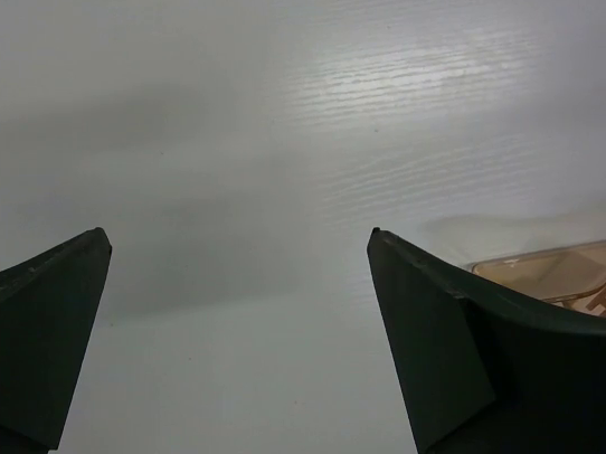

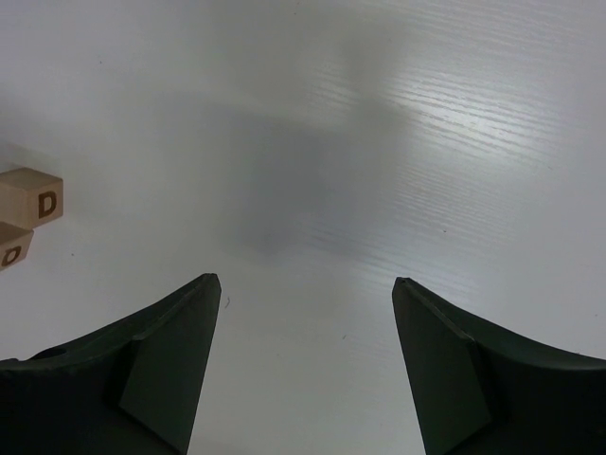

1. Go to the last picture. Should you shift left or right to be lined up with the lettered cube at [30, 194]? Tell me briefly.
Left, I think.
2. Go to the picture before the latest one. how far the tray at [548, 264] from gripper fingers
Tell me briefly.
About 23.7 cm straight-line.
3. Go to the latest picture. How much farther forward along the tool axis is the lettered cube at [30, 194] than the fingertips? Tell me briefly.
9.4 cm along the approach axis.
